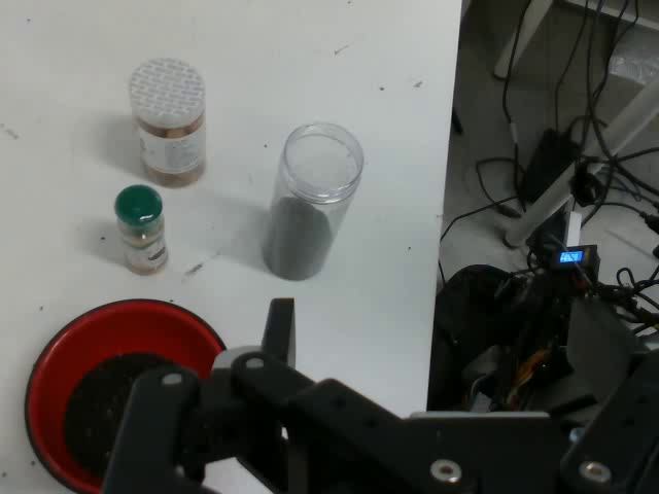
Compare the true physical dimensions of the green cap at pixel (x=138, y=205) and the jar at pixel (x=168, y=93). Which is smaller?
the green cap

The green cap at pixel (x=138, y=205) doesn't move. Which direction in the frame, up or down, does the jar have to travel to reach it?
down

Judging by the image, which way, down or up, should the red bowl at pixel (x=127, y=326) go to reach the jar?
up

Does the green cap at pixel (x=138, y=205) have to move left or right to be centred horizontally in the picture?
right

